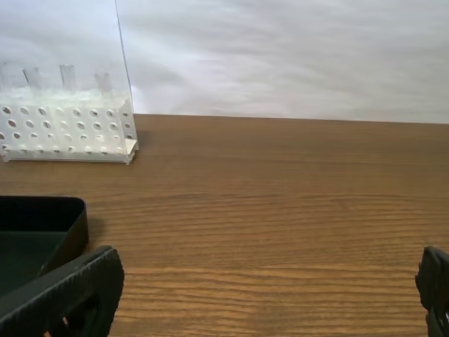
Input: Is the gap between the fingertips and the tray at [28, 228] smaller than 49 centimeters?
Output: yep
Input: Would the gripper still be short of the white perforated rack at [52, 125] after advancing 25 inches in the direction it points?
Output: nope
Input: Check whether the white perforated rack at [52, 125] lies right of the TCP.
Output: nope
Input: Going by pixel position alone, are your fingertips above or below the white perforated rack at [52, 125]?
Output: below
